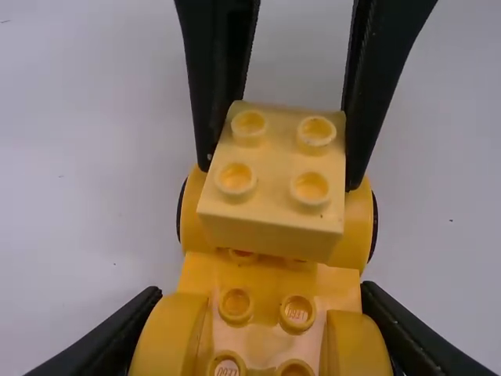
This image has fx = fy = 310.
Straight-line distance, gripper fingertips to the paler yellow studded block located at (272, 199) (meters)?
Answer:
0.041
